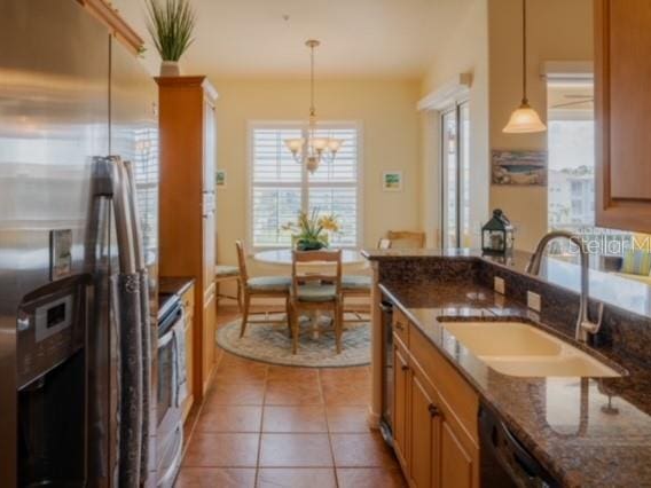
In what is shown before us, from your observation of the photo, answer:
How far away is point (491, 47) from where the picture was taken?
4282 mm

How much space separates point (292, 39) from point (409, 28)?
1.21 metres

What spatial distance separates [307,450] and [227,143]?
456 centimetres

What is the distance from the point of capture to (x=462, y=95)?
516cm

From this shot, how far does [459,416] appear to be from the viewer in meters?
1.56

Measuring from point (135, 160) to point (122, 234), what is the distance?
359 millimetres

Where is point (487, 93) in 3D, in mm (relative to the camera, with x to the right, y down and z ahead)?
(1339, -1247, 4329)

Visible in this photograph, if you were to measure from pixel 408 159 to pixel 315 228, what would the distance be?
6.21 feet

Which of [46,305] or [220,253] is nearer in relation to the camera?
[46,305]

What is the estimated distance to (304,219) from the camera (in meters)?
5.43

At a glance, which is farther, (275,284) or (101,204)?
(275,284)

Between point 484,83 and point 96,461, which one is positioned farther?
point 484,83

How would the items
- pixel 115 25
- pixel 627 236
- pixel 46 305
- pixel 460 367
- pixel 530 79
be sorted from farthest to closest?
pixel 627 236, pixel 530 79, pixel 115 25, pixel 460 367, pixel 46 305

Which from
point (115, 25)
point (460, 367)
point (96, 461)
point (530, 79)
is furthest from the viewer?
point (530, 79)

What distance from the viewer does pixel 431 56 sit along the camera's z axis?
19.5 feet

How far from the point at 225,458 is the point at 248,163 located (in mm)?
4447

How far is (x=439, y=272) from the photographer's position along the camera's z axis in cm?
311

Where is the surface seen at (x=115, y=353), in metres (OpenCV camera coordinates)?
(-0.45, 0.24, 1.11)

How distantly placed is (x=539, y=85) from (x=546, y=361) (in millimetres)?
3152

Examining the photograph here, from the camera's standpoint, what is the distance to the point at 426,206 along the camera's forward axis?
638cm

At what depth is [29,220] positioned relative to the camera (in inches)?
32.5

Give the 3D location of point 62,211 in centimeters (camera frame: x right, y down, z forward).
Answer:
(-49, -6, 94)

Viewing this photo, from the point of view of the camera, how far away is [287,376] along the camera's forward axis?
4.09 meters
